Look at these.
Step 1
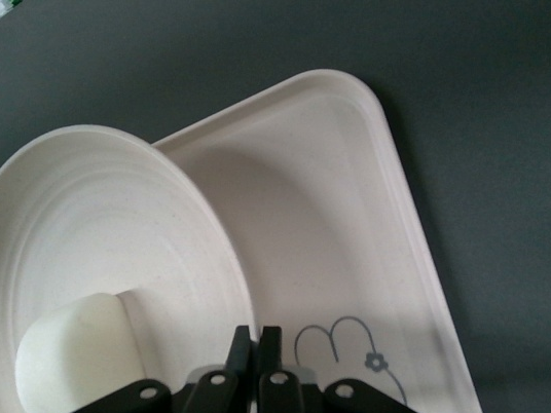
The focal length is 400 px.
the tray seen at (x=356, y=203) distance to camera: 195 millimetres.
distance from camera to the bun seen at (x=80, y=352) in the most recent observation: 179 millimetres.
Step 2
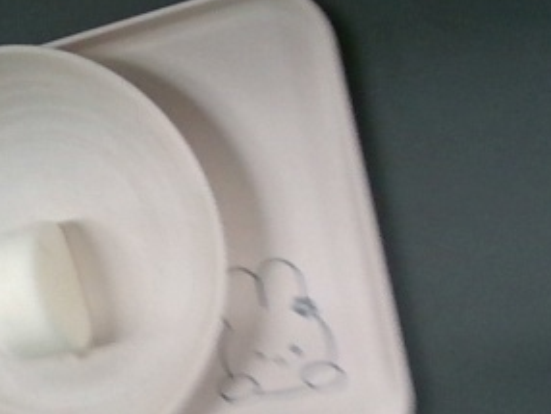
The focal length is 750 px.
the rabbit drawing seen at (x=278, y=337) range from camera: 338 millimetres.
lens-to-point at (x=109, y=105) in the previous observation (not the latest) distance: 265 millimetres.
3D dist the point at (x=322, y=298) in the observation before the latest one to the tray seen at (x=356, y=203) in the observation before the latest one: 50 millimetres.
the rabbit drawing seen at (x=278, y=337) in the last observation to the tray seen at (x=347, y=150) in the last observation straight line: 90 millimetres.
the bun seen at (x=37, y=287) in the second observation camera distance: 317 millimetres.
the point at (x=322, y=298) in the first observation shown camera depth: 199 millimetres.
